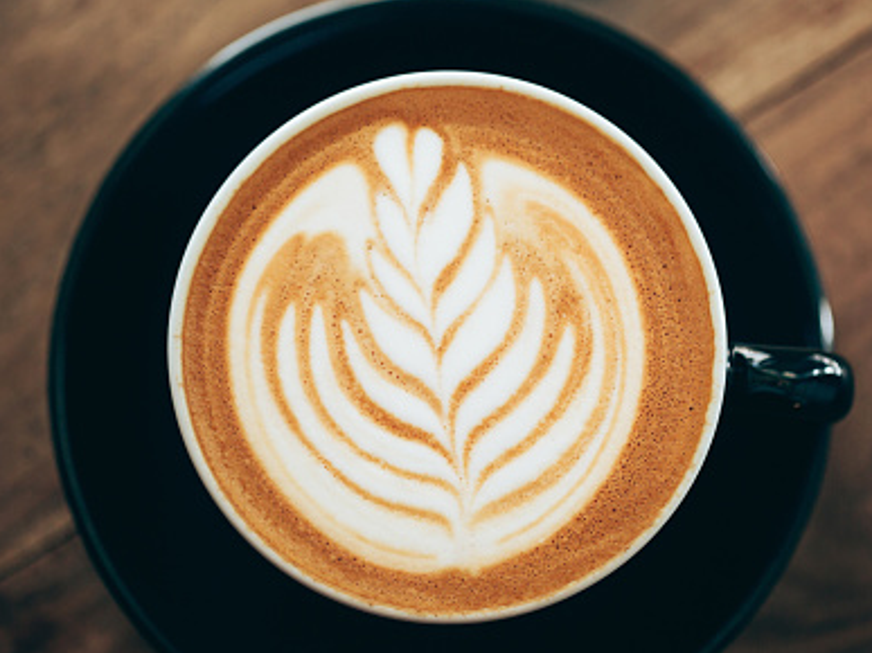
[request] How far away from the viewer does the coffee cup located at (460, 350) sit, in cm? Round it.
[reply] approx. 19 cm
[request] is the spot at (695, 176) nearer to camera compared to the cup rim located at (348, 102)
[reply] no
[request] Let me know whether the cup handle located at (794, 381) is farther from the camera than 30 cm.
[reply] no
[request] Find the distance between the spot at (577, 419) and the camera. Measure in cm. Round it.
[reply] approx. 19 cm
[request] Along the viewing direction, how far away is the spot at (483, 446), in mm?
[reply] approx. 189 mm
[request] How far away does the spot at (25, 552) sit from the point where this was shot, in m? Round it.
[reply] approx. 0.24 m
